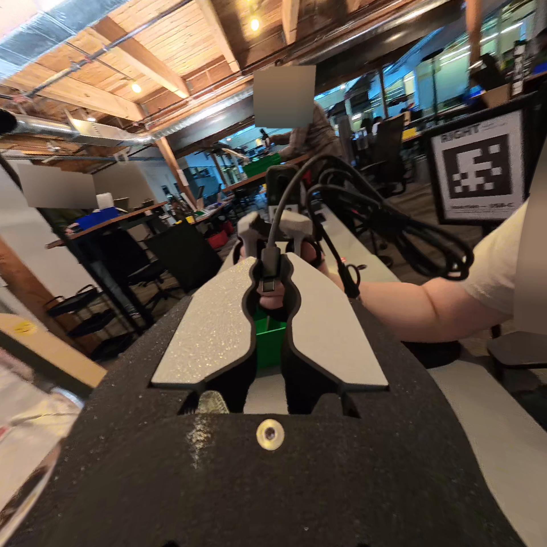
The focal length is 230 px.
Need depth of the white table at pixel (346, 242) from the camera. Approx. 1.05 metres.
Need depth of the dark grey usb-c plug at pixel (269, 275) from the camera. Approx. 0.13 metres.
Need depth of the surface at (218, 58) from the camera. Approx. 4.93 metres.
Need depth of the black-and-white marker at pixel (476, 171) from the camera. Approx. 0.63 metres.
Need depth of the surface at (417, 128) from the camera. Approx. 4.37 metres.
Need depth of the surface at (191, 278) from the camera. Approx. 1.52 metres.
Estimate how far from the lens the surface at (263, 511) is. Approx. 0.04 metres.
